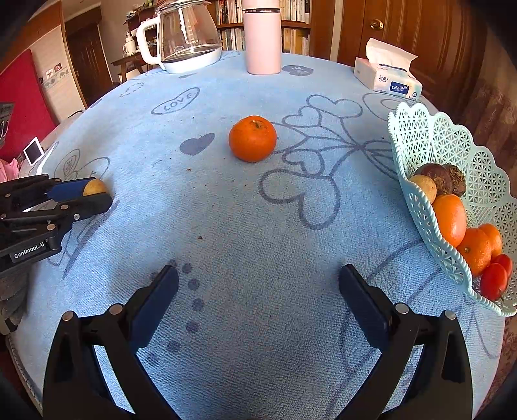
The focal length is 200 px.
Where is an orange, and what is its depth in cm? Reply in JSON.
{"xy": [252, 139], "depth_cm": 14.2}
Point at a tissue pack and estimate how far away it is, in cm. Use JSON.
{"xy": [385, 72], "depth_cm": 23.4}
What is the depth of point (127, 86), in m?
0.32
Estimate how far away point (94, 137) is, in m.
0.22
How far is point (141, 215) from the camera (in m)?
0.14
